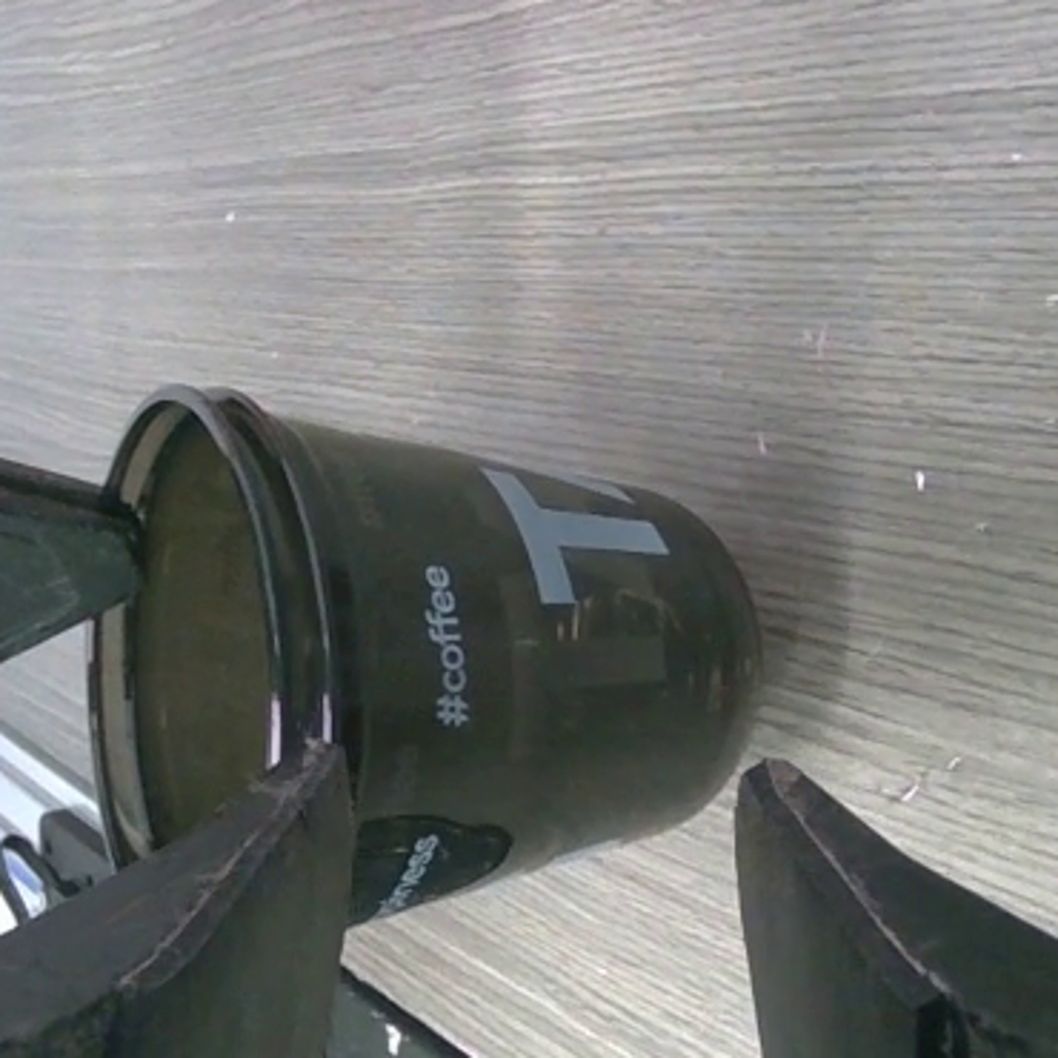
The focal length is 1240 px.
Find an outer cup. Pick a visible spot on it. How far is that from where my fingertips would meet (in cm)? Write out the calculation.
Where the fingertips would meet: pixel (540, 789), depth ≈ 14.9 cm
Outer cup: pixel (424, 607), depth ≈ 16.6 cm
Forward = object depth - fingertip depth = 16.6 - 14.9 = 1.7 cm
Right of the fingertips ≈ -1.6 cm
Down from the fingertips ≈ -2.2 cm
Total distance = √(forward² + right² + down²) = √(1.7² + (-1.6)² + (-2.2)²) = 3.2 cm
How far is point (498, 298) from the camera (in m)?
0.285
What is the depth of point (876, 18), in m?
0.209
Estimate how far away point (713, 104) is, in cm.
23.5
